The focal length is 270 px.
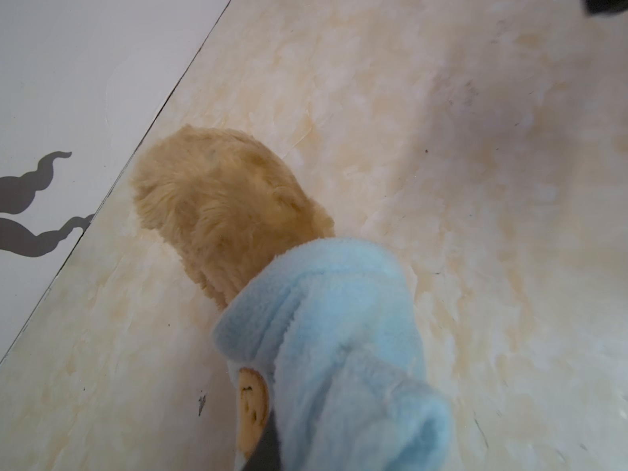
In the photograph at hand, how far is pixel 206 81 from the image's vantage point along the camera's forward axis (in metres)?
0.385

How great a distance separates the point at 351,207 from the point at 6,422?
0.427m

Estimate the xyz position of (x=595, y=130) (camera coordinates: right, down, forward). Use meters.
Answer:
(0.198, -0.069, 0.179)

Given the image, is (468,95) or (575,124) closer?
(575,124)

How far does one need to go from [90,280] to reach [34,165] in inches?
6.47

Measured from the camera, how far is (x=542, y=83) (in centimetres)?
20.2

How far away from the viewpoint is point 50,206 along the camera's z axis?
0.372 metres

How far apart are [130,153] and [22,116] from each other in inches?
4.54

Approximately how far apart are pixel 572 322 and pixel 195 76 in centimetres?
49.6

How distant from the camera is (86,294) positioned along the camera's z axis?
327mm

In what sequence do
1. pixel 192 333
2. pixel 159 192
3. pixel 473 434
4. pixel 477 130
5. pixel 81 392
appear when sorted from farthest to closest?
pixel 81 392 → pixel 192 333 → pixel 477 130 → pixel 473 434 → pixel 159 192

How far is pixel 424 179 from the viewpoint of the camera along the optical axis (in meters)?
0.214

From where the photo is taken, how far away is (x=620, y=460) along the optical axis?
131mm

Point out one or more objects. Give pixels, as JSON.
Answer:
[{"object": "orange emblem", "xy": [251, 403]}]

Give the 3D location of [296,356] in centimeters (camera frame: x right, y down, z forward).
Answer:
(-0.5, 3.0, 7.3)

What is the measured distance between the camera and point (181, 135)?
0.110 metres

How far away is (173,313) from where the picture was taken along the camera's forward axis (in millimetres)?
267

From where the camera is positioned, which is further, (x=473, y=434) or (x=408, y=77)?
(x=408, y=77)
